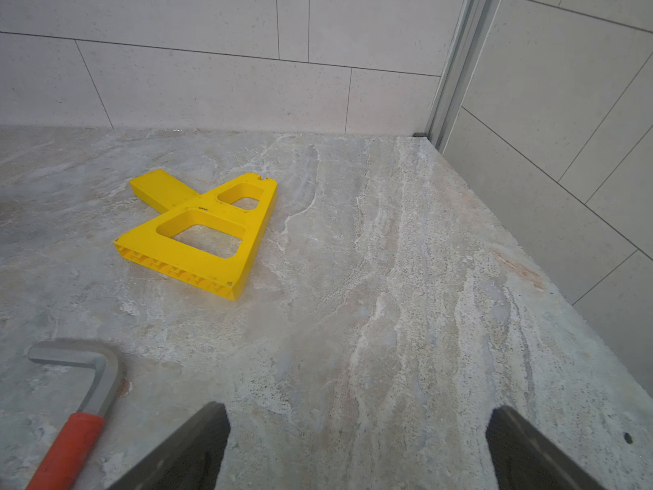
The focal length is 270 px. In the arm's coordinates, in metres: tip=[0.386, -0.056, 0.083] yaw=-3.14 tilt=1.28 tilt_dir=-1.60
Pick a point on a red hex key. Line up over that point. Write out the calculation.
Red hex key: pixel (67, 445)
Going straight down, the gripper lands at: (344, 463)
Gap right in the image ≈ -0.129 m
Gap up in the image ≈ -0.001 m
Image right, in the arm's axes = (cos(yaw), sin(yaw)) = (cos(-3.14), sin(-3.14)) = (-1.000, -0.002)
Image up, in the arm's axes = (-sin(yaw), cos(yaw)) = (0.002, -1.000)
Move = gap right · image right + gap up · image up = -0.129 · (-1.000, -0.002) + (-0.001) · (0.002, -1.000) = (0.129, 0.001) m
New position = tip + move = (0.386, -0.056) + (0.129, 0.001) = (0.515, -0.055) m
Distance to move = √(0.129² + 0.001²) = 0.129 m
Lined up already (within 0.02 m)? 0.129 ≥ 0.02, so no
